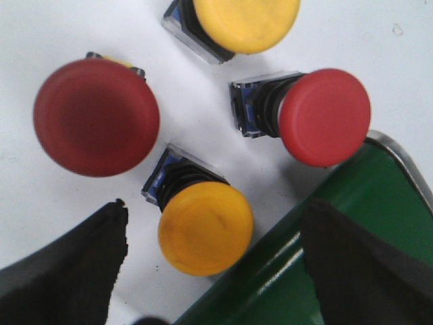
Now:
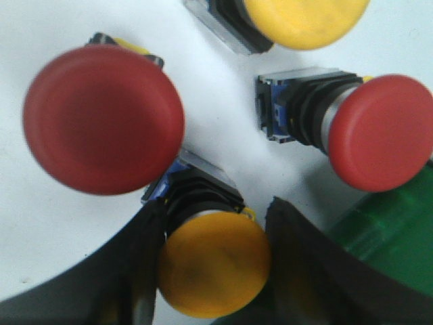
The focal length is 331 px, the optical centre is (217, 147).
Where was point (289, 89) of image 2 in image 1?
[255, 90]
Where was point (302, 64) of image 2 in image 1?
[270, 70]
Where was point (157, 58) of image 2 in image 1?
[139, 69]
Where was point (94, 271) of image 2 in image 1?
on the gripper
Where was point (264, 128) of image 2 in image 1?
[240, 128]
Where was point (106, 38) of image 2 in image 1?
[96, 55]
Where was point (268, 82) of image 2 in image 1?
[238, 86]
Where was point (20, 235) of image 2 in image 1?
[31, 234]
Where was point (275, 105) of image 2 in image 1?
[245, 105]
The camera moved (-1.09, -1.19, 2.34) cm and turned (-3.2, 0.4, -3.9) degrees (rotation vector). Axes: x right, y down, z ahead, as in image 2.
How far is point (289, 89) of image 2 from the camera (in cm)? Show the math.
Match in image 1: (255, 90)
Lens distortion: small
Without the rotation = (255, 90) rotated by (3.2, -0.4, 3.9) degrees = (258, 74)
Shift in x = 258 - 289 = -31 px
Pixels from centre = 258 - 217 = 41 px
Depth = (focal length × move right - pixels from centre × move ahead) / shift = (331 × (-1.09) - 41 × 2.34) / (-31) = (-360.79 - 95.94) / (-31) = -456.73 / (-31) = 14.7 cm
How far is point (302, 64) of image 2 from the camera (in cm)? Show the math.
Match in image 1: (270, 70)
Lens distortion: small
Without the rotation = (270, 70) rotated by (3.2, -0.4, 3.9) degrees = (274, 54)
Shift in x = 274 - 302 = -28 px
Pixels from centre = 274 - 217 = 57 px
Depth = (focal length × move right - pixels from centre × move ahead) / shift = (331 × (-1.09) - 57 × 2.34) / (-28) = (-360.79 - 133.38) / (-28) = -494.17 / (-28) = 17.6 cm
